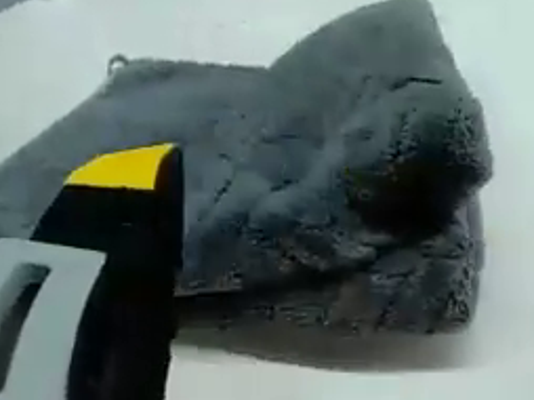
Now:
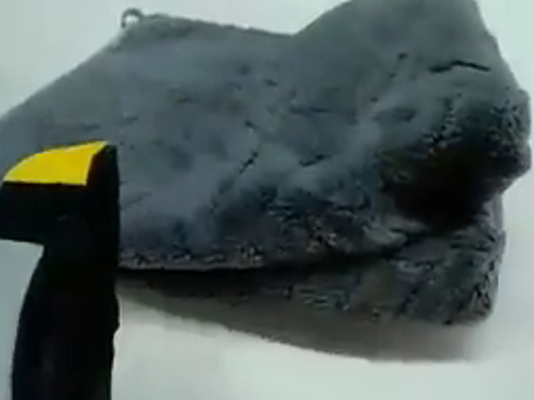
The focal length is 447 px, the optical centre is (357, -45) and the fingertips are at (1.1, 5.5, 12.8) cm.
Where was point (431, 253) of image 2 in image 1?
[403, 265]
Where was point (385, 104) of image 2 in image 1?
[351, 125]
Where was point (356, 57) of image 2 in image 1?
[324, 83]
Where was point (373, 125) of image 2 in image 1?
[338, 146]
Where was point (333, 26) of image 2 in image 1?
[303, 55]
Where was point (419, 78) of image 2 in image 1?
[380, 97]
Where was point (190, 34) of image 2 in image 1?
[173, 76]
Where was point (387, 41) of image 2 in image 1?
[352, 64]
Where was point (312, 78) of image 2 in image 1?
[283, 108]
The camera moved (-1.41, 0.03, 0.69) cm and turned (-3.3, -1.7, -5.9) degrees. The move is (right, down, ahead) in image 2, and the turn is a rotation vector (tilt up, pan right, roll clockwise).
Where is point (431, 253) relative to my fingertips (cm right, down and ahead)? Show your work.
Match in image 1: (403, 265)
Lens distortion: too large to triangulate
Estimated depth ≈ 11.0 cm
Right of the camera ≈ 2.2 cm
Down from the camera ≈ 8.9 cm
Offset = (right, down, depth) − fingertips = (2.2, 8.9, 11.0) − (1.1, 5.5, 12.8) = (1.1, 3.4, -1.8) cm
Between the fingers? no
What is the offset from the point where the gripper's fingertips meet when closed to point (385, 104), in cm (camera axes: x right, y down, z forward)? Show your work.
Match in image 1: (351, 125)
Lens distortion: too large to triangulate
Estimated depth ≈ 14.6 cm
Right of the camera ≈ 1.0 cm
Down from the camera ≈ 5.1 cm
Offset = (right, down, depth) − fingertips = (1.0, 5.1, 14.6) − (1.1, 5.5, 12.8) = (-0.1, -0.4, 1.8) cm
Between the fingers? no
